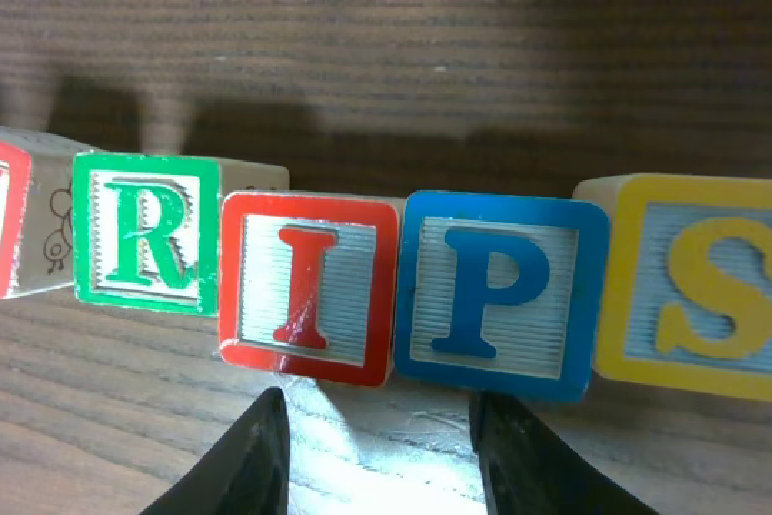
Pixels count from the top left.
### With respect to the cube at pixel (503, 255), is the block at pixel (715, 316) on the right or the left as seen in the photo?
right

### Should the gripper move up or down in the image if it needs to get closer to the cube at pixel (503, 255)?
up

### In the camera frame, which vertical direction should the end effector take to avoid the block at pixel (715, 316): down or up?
down

